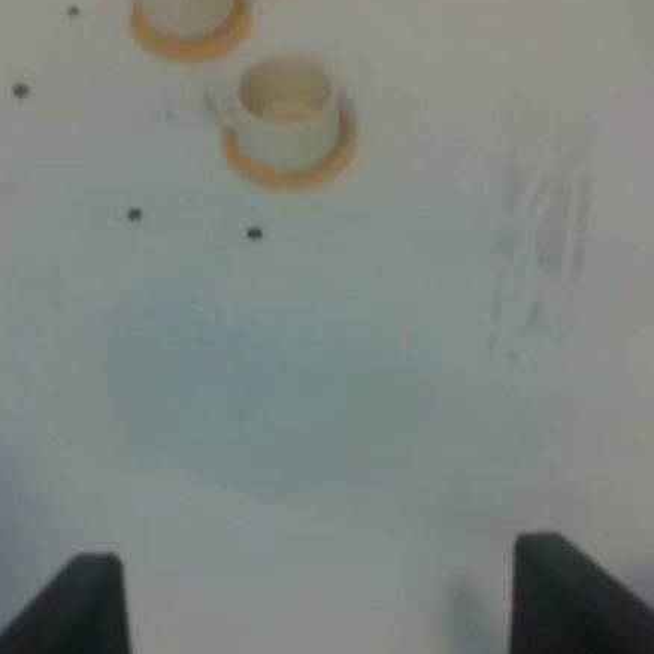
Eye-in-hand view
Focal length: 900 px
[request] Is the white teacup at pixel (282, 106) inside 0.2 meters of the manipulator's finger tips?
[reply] no
